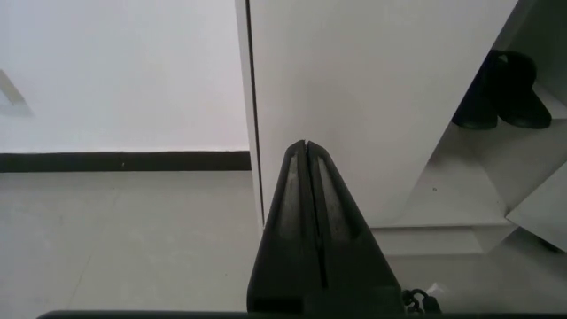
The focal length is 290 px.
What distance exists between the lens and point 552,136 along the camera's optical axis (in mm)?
463

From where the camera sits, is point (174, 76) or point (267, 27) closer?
point (267, 27)

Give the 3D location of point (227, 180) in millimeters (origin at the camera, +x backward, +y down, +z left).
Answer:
(-754, 47, 144)

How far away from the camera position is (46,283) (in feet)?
1.916

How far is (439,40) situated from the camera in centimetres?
27.1

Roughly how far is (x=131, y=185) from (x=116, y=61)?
317 mm

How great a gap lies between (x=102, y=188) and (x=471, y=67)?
31.50 inches

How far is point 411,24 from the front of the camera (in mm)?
258

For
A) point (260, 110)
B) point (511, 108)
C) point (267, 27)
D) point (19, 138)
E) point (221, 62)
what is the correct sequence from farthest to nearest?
point (19, 138) > point (221, 62) > point (511, 108) > point (260, 110) > point (267, 27)

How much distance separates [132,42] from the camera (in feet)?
1.752

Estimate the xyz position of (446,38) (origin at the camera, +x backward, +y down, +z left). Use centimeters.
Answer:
(-27.0, -11.4, -15.1)

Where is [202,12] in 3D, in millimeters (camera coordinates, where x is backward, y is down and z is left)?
(-499, -255, 138)

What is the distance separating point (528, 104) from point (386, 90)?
0.271 meters

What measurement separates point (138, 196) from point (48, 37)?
370 mm

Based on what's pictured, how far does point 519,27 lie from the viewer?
0.530 meters

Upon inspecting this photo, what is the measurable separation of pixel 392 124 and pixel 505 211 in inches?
14.89

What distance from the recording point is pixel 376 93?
0.310m

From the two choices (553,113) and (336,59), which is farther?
(553,113)

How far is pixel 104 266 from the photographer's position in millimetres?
607

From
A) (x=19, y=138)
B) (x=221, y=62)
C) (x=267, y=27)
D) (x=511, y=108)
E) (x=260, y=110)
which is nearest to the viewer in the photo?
(x=267, y=27)

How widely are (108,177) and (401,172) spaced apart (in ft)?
2.336

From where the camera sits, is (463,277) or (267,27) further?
(463,277)

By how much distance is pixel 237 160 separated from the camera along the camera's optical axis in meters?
0.746
